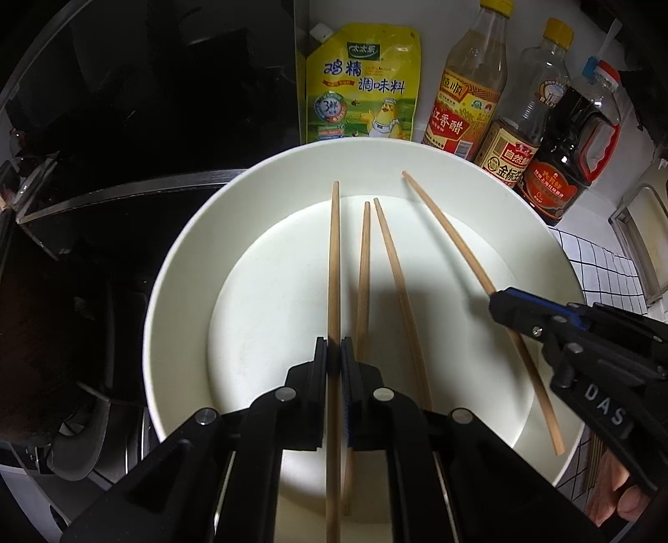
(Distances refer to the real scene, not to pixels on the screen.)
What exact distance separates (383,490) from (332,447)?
4.9 cm

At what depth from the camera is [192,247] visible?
0.458ft

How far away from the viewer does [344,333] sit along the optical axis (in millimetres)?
167

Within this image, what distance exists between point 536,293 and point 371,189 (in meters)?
0.175

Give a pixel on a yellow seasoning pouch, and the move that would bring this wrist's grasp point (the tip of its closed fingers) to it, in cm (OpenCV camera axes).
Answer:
[361, 84], offset (3.1, -24.8, 8.6)

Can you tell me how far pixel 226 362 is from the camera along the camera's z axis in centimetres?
15.5

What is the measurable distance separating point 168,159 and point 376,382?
1.058 ft

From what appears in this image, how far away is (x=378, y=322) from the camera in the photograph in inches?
6.79

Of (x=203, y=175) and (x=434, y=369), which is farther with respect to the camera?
(x=203, y=175)

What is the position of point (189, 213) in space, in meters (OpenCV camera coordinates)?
(-0.158, -0.074, 0.244)

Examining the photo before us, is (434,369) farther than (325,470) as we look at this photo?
Yes

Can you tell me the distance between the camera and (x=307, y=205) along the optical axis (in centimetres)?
21.1

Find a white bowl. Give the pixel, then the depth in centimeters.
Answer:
[183, 267], 13.6 centimeters

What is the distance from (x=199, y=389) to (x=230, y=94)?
0.246 metres

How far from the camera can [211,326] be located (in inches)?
6.50

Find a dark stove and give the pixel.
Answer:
(105, 167)

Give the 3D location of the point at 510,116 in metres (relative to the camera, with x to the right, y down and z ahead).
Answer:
(0.190, -0.175, 0.182)

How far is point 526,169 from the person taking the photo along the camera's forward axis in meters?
0.234

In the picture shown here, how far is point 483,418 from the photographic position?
0.463ft

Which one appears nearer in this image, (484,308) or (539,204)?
(484,308)
